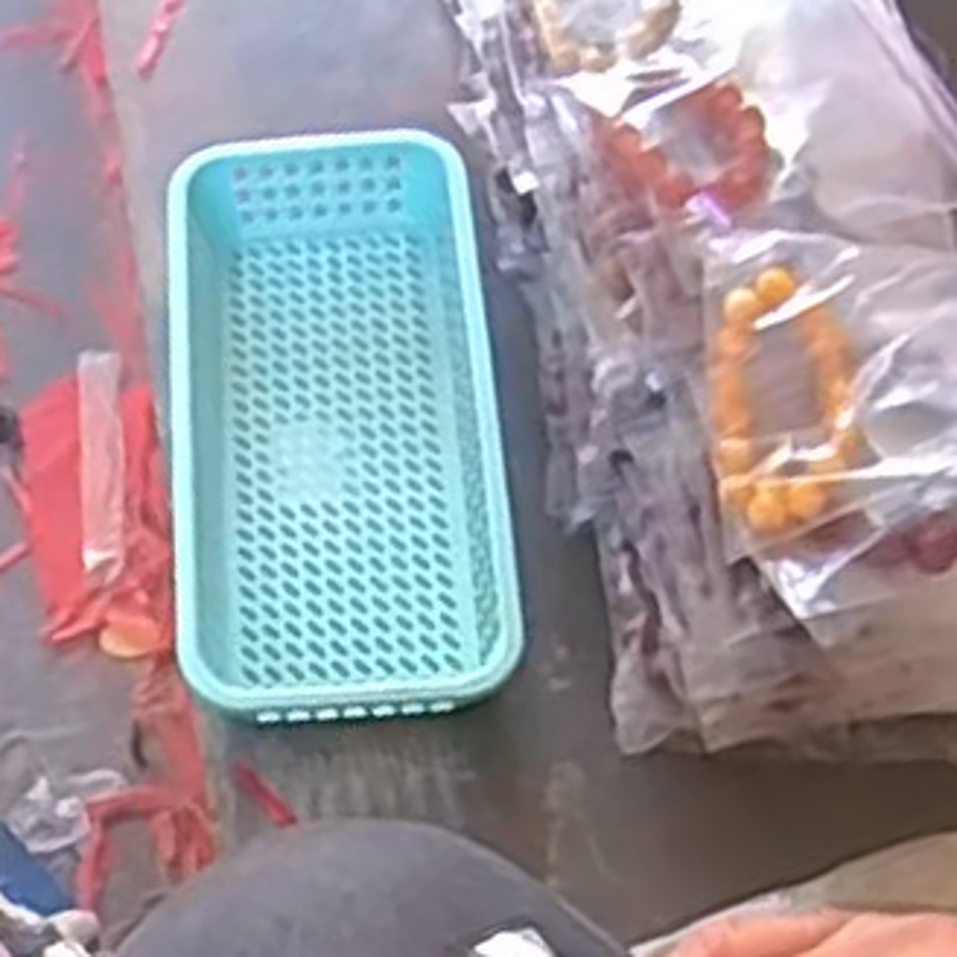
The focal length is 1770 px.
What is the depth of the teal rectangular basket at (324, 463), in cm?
73.4
